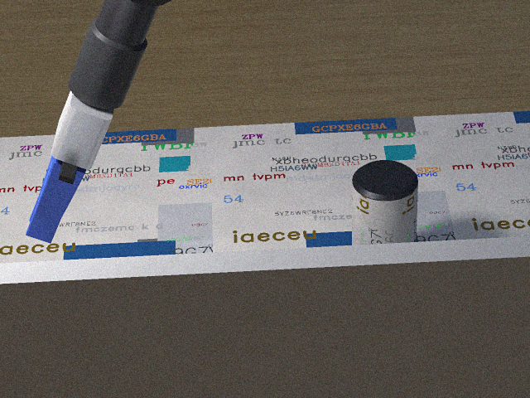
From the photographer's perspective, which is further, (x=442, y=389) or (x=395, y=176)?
(x=395, y=176)

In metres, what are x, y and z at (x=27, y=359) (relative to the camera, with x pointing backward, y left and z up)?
(-1.017, 0.153, -0.103)

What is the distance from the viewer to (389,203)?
1.556 metres

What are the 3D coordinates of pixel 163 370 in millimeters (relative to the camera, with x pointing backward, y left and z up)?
(-1028, 66, -111)

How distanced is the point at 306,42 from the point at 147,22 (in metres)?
1.959

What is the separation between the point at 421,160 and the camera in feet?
5.915

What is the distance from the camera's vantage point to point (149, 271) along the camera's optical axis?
98.3cm

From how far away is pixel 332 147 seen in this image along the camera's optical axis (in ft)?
6.001

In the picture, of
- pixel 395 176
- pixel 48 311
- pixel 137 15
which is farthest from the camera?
pixel 395 176

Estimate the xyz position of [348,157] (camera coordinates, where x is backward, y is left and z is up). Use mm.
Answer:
(-1811, -96, 47)

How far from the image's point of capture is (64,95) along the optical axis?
3.077 m

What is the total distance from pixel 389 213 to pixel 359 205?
0.032 metres

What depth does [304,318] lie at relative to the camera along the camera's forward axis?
3.300 feet

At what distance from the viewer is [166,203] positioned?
69.08 inches

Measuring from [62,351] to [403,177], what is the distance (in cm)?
63.3

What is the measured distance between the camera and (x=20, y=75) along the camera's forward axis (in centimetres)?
313.9

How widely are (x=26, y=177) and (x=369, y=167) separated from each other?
1.423ft

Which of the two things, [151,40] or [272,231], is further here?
[151,40]

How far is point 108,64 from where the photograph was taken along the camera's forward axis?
49.85 inches

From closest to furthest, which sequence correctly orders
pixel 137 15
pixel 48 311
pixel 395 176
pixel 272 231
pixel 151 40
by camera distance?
pixel 48 311, pixel 137 15, pixel 395 176, pixel 272 231, pixel 151 40

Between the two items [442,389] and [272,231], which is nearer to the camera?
[442,389]

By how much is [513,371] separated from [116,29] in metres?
0.432

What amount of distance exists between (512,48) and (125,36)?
78.92 inches
